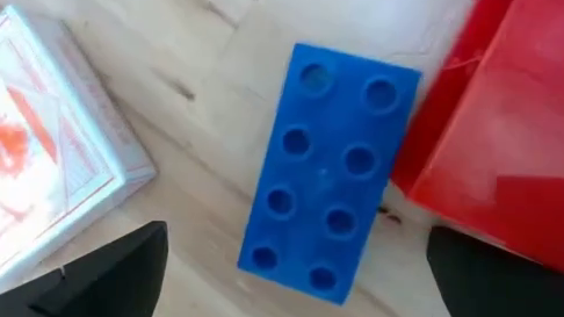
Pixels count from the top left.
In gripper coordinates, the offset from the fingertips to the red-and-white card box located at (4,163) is 9.8 cm to the left, 1.6 cm up and 2.2 cm forward.
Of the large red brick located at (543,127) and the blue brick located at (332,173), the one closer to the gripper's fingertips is the blue brick.
